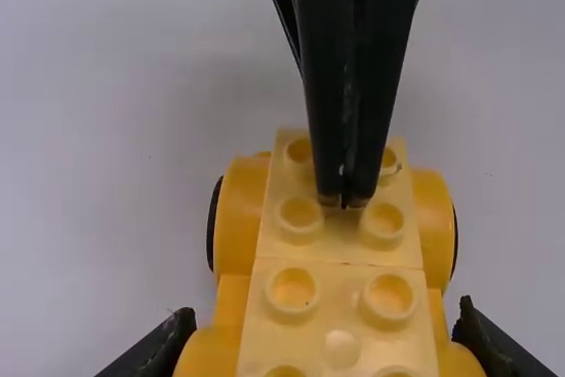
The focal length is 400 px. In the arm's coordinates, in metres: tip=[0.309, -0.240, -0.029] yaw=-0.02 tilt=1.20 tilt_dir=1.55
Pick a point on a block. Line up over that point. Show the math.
Block: at (338, 355)
Where the gripper would land: (318, 333)
Error right in the image ≈ 0.002 m
Error up in the image ≈ -0.016 m
Image right, in the arm's axes = (cos(yaw), sin(yaw)) = (cos(-0.02), sin(-0.02)) = (1.000, -0.020)
Image up, in the arm's axes = (-sin(yaw), cos(yaw)) = (0.020, 1.000)
Move = error right × image right + error up × image up = 0.002 × (1.000, -0.020) + (-0.016) × (0.020, 1.000) = (0.002, -0.016) m
Target = tip + move = (0.309, -0.240) + (0.002, -0.016) = (0.311, -0.256) m
Length of the move = √(0.002² + (-0.016)²) = 0.016 m
Already lined up (within 0.02 m)? 0.016 < 0.02, so yes
